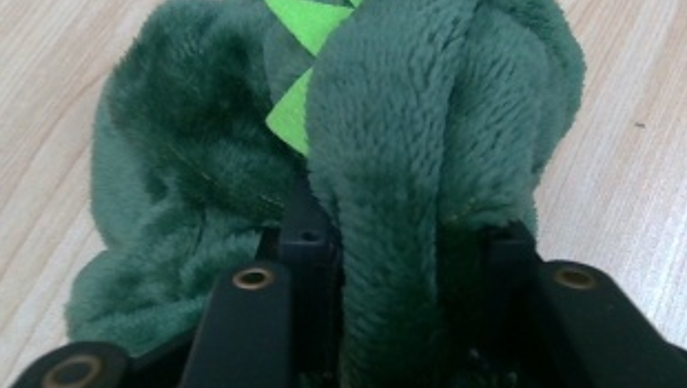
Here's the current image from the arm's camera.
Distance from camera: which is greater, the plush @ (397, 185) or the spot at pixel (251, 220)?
the spot at pixel (251, 220)

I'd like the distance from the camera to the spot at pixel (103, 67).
approx. 0.166 metres

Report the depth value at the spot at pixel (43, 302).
approx. 0.153 metres

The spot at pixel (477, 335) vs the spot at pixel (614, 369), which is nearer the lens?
the spot at pixel (614, 369)

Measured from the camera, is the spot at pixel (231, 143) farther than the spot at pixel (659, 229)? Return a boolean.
false

